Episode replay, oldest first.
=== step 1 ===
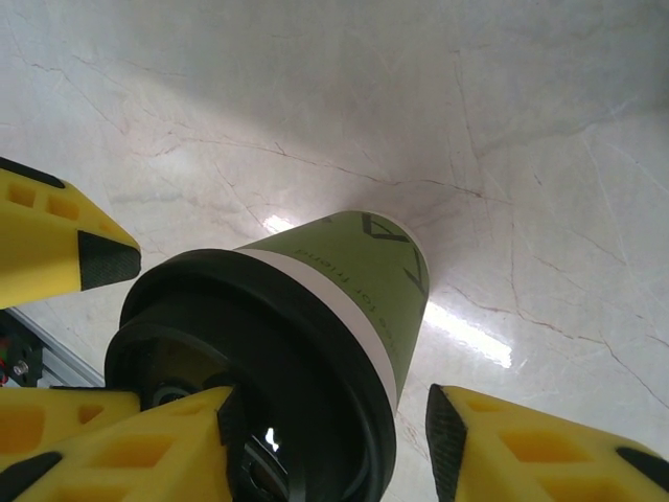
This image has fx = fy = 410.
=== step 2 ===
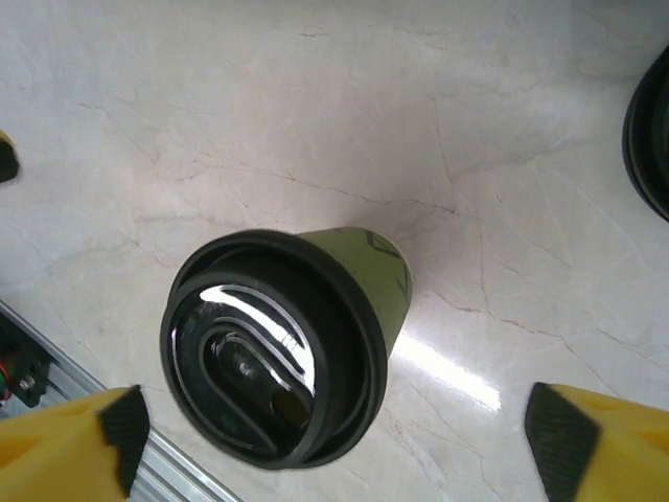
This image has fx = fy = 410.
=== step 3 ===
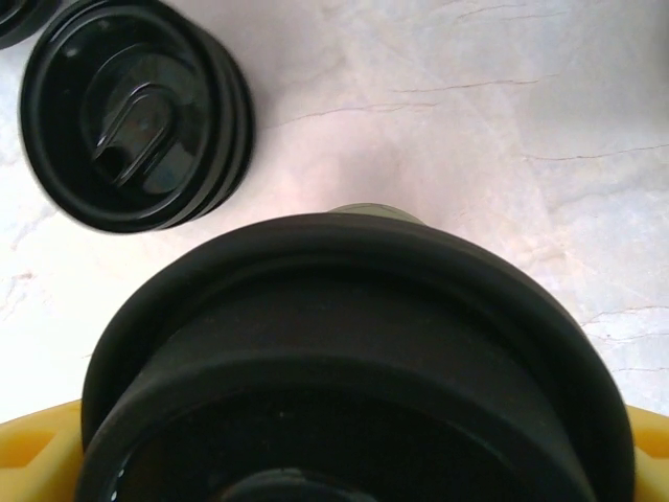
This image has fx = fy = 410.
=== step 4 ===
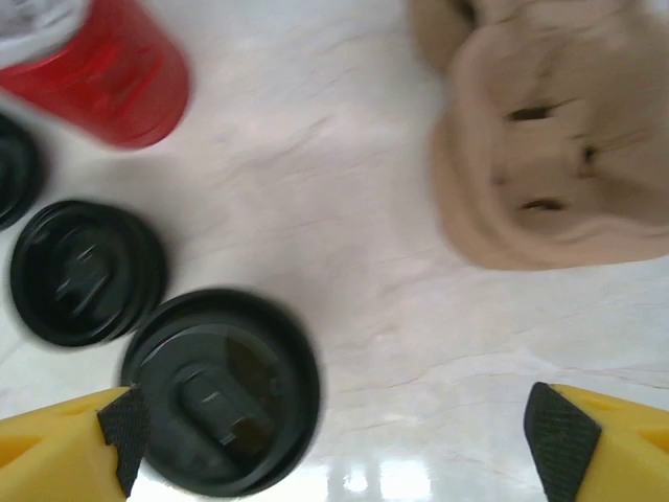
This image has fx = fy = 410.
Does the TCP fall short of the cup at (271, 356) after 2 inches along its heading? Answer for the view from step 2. no
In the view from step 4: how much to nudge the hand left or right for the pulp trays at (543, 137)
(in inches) 4 to the right
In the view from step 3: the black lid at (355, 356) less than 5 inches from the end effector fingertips yes
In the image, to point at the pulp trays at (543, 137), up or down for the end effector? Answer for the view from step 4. up
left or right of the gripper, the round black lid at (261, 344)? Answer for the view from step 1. left
